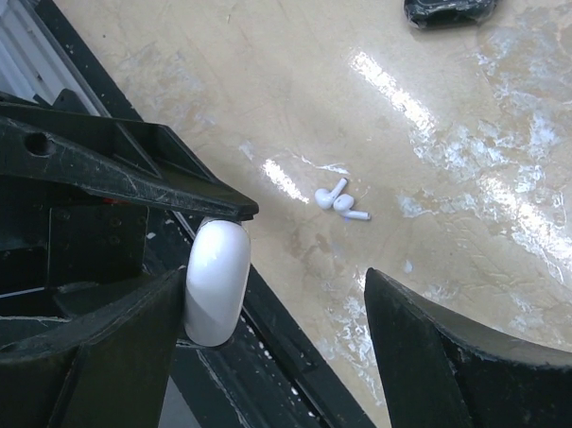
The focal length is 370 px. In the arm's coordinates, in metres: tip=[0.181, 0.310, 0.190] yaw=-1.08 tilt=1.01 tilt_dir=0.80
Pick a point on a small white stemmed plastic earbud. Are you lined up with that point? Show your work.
Small white stemmed plastic earbud: pixel (343, 202)
Spot straight below the gripper: (368, 266)
Error right in the picture ≈ -0.016 m
Error up in the picture ≈ 0.053 m
Picture right, in the arm's axes = (cos(yaw), sin(yaw)) = (cos(-1.08), sin(-1.08)) = (0.471, -0.882)
Picture up, in the arm's axes = (-sin(yaw), cos(yaw)) = (0.882, 0.471)
Move = error right × picture right + error up × picture up = -0.016 × (0.471, -0.882) + 0.053 × (0.882, 0.471) = (0.039, 0.039) m
Target = tip + move = (0.181, 0.310) + (0.039, 0.039) = (0.220, 0.349) m
Distance to move = √(0.039² + 0.039²) = 0.055 m
Lined up (within 0.02 m)? 0.055 ≥ 0.02, so no
